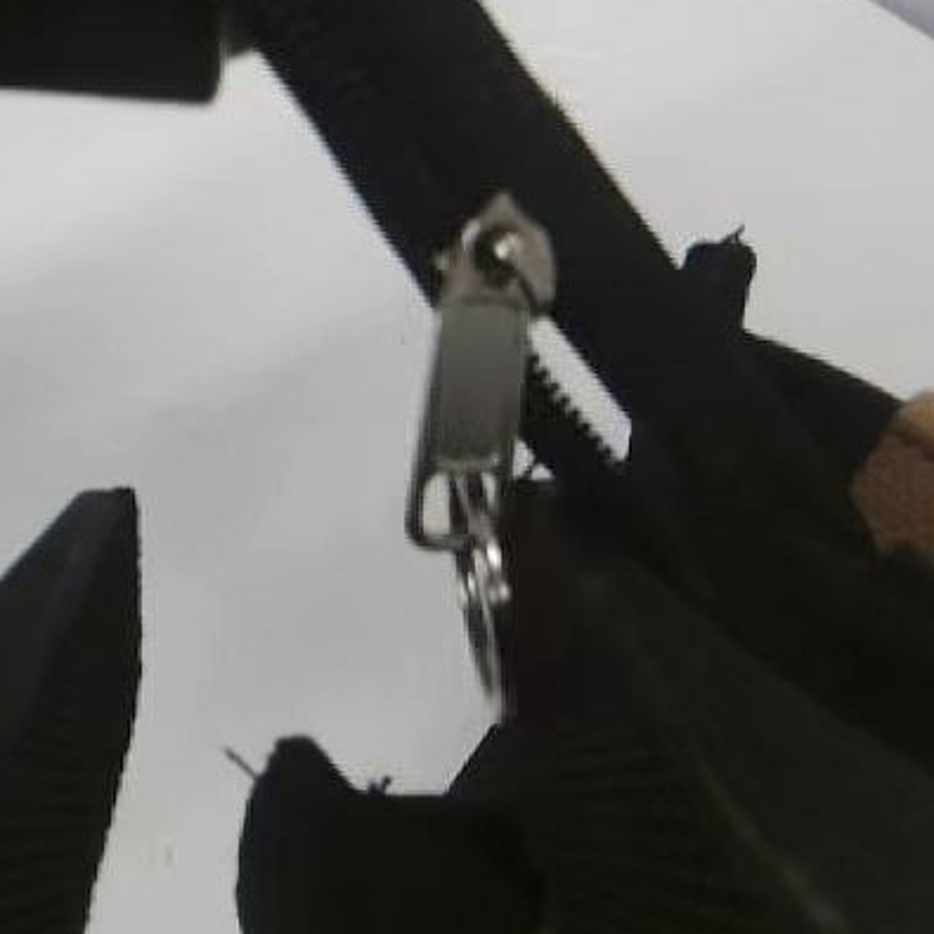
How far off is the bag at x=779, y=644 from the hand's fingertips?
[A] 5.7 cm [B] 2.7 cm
[A]
